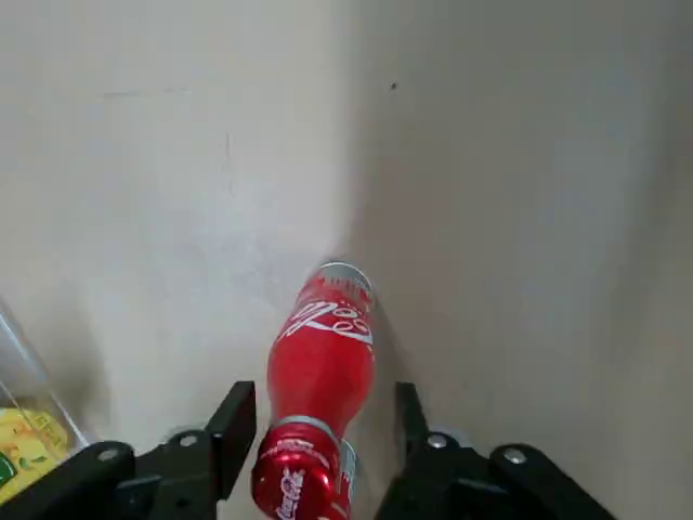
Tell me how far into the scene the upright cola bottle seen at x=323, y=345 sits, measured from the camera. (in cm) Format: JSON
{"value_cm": 18.1}

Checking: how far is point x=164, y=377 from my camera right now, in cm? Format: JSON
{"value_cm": 33.7}

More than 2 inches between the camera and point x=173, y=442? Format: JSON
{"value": true}

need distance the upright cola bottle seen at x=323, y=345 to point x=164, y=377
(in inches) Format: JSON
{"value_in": 8.5}

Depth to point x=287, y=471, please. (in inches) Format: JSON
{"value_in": 5.0}

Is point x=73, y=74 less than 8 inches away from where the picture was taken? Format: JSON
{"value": false}

